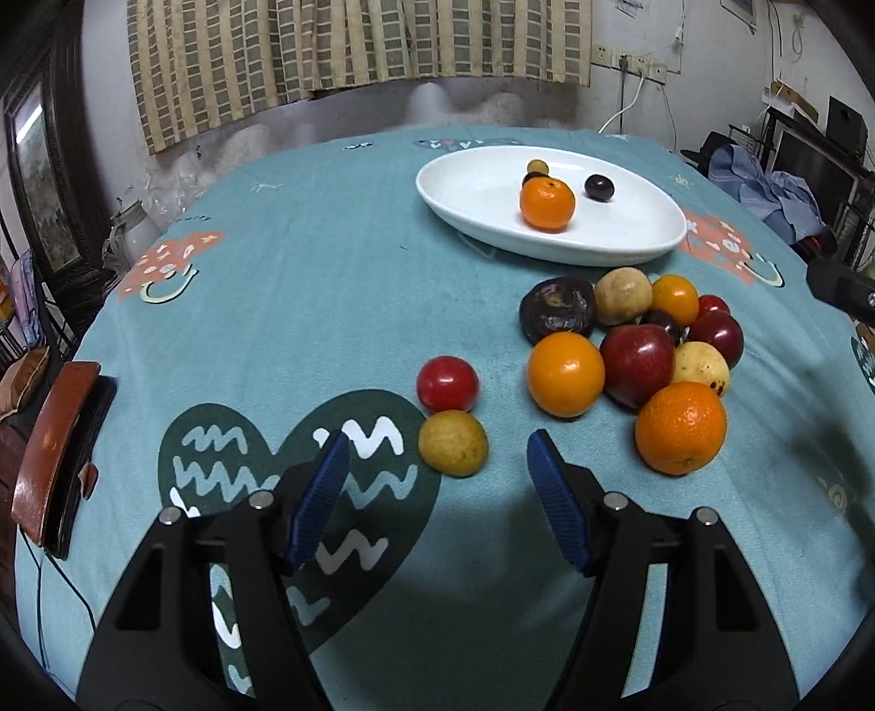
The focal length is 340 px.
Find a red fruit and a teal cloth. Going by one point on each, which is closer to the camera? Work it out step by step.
Red fruit: at (447, 383), depth ≈ 14.0 cm
Teal cloth: at (307, 285), depth ≈ 22.5 cm
Comparison: 14.0 < 22.5
Closer: red fruit
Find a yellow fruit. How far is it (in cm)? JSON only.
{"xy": [453, 442], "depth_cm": 12.5}
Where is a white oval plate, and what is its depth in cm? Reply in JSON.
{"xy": [476, 192], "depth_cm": 31.0}
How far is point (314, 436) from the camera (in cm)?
14.5
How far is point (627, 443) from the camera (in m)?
0.137
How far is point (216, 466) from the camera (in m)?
0.130
